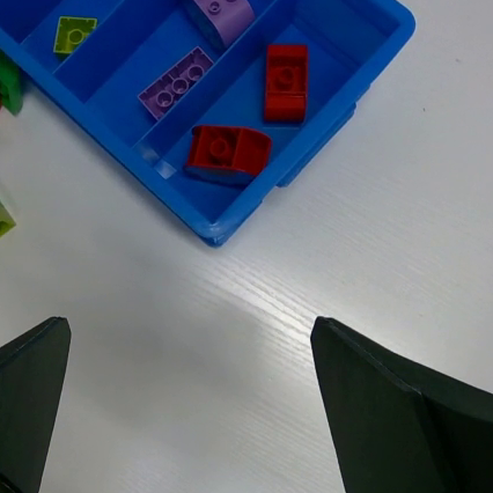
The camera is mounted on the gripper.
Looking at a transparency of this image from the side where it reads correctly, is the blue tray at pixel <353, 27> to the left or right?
right
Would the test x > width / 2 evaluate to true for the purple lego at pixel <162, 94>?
no
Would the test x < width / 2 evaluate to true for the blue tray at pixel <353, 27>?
no
